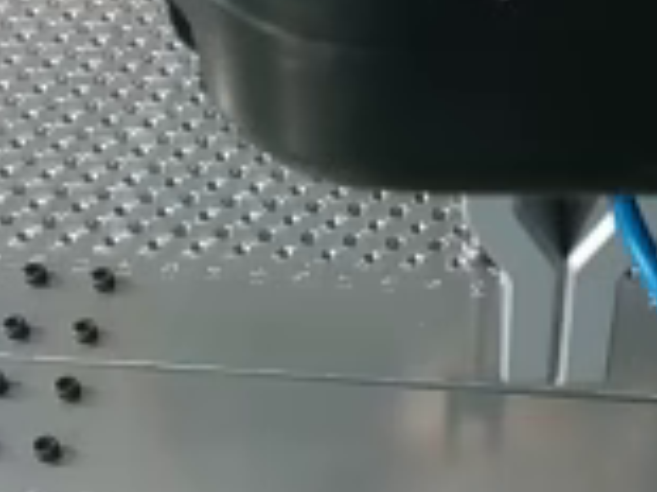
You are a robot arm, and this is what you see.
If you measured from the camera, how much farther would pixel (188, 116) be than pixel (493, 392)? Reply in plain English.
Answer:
Around 12.6 centimetres deeper.
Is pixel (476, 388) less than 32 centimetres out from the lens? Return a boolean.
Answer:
False
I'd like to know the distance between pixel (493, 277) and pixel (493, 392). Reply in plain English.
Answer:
That's roughly 6.4 centimetres.
